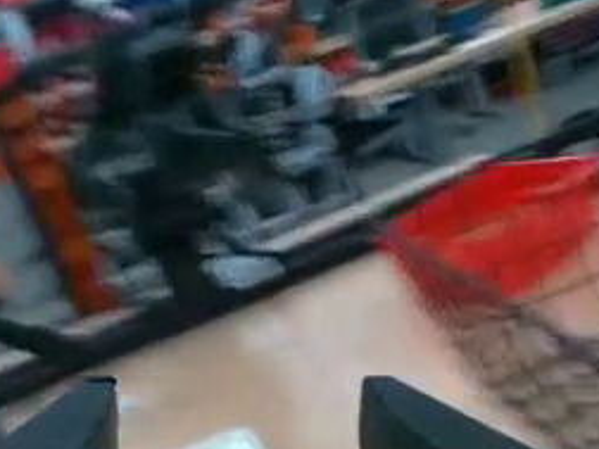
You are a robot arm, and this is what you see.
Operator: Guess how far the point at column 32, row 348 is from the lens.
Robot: ~72.3 cm
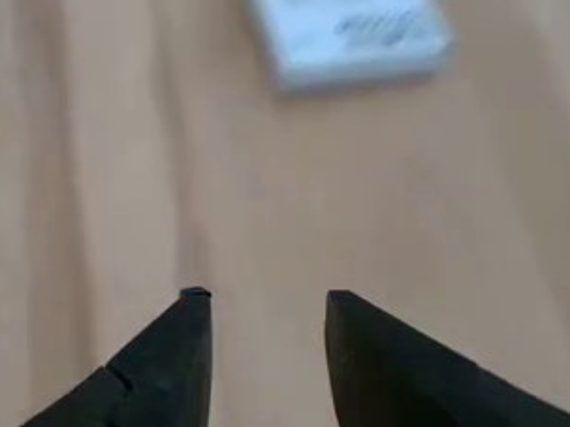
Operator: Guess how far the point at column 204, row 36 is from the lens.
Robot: ~29.1 cm
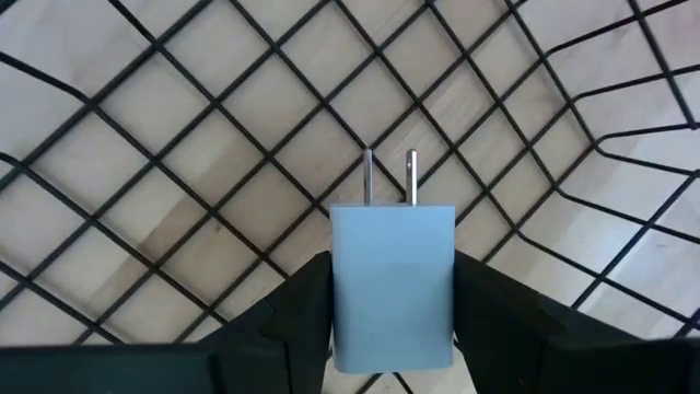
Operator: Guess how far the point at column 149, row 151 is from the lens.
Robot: ~11.0 cm
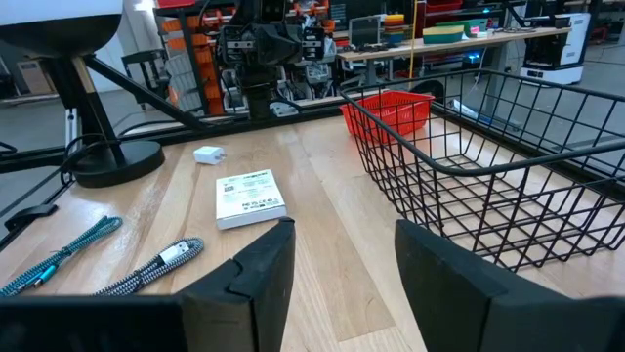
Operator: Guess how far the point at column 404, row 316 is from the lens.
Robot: ~25.5 cm
